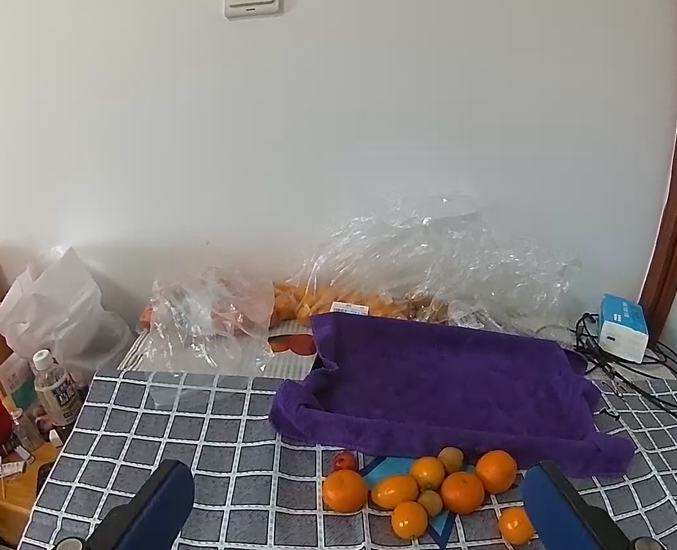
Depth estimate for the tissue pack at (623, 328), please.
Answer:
51.8 cm
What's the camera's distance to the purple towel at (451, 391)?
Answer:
44.7 cm
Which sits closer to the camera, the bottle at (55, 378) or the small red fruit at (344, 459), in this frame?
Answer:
the small red fruit
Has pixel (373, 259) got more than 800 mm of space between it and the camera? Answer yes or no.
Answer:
no
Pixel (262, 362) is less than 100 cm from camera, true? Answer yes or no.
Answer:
yes
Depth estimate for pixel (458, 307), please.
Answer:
56.0 cm
